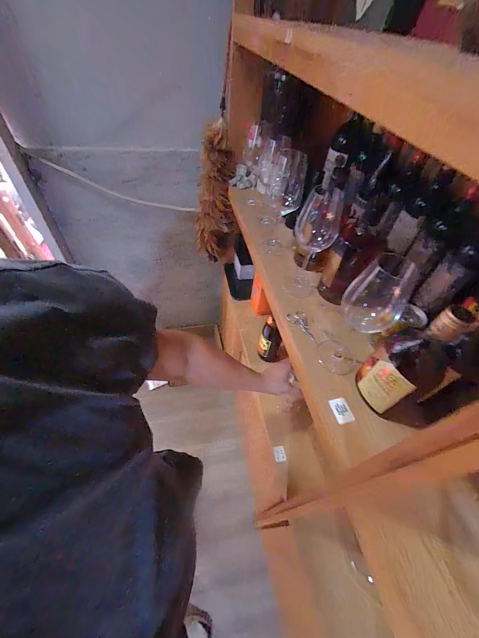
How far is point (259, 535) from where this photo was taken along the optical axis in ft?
3.94

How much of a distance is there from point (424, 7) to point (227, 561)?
5.807ft

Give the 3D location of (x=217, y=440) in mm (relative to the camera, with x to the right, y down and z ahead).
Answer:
(-120, 673, 1468)

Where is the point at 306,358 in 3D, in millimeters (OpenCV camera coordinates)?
(133, 77, 522)

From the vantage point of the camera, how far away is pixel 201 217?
3.483ft

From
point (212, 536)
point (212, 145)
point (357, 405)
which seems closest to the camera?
point (357, 405)

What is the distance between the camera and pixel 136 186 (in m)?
1.02

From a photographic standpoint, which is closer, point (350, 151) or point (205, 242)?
point (350, 151)

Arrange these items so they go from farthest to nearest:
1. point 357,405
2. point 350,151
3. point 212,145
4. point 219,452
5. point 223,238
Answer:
point 219,452 > point 223,238 > point 212,145 > point 350,151 > point 357,405

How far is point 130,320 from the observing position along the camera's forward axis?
0.978ft

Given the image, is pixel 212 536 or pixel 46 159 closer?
pixel 46 159

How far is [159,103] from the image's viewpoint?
803 mm

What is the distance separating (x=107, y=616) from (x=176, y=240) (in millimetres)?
1182

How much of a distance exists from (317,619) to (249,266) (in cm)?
106.4

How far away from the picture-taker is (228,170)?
34.99 inches

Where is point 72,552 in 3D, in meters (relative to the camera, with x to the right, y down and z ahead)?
(-0.130, 0.183, 0.207)

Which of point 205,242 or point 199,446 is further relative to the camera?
point 199,446

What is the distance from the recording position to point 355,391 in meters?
0.45

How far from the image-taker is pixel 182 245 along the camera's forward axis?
4.055 ft

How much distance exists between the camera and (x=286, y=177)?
702 millimetres

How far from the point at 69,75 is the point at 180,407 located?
1.47m

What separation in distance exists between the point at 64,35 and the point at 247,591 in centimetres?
193.9

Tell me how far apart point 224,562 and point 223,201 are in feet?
4.93
